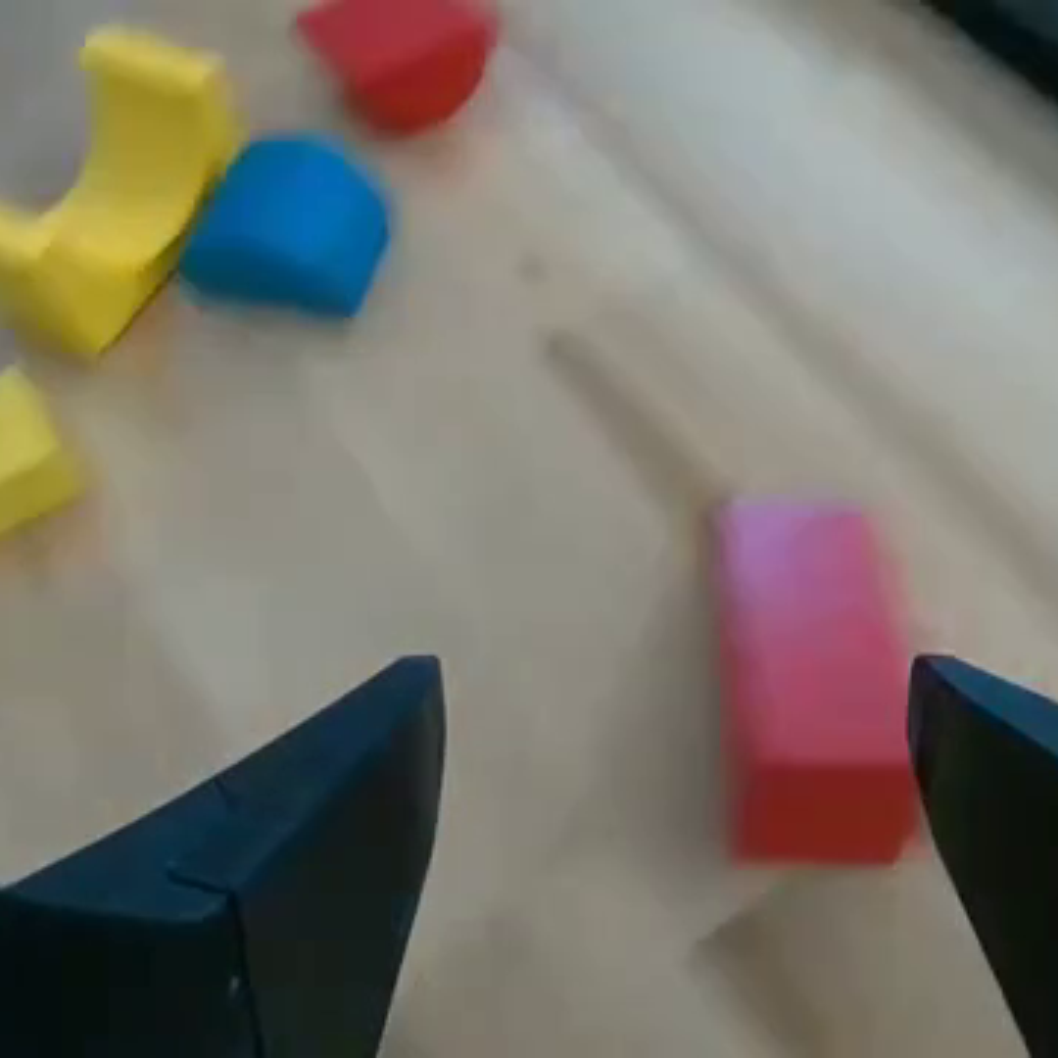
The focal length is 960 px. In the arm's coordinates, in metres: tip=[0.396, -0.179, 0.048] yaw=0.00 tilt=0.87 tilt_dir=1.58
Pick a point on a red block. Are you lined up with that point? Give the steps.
Red block: pixel (812, 683)
Where the gripper would land if lowered vertically: (667, 807)
Gap right in the image ≈ 0.022 m
Gap up in the image ≈ 0.015 m
Image right, in the arm's axes = (cos(yaw), sin(yaw)) = (cos(0.00), sin(0.00)) = (1.000, 0.000)
Image up, in the arm's axes = (-sin(yaw), cos(yaw)) = (0.000, 1.000)
Move = gap right × image right + gap up × image up = 0.022 × (1.000, 0.000) + 0.015 × (0.000, 1.000) = (0.022, 0.015) m
New position = tip + move = (0.396, -0.179) + (0.022, 0.015) = (0.418, -0.164) m
Distance to move = √(0.022² + 0.015²) = 0.027 m
Lined up (within 0.02 m)? 0.027 ≥ 0.02, so no
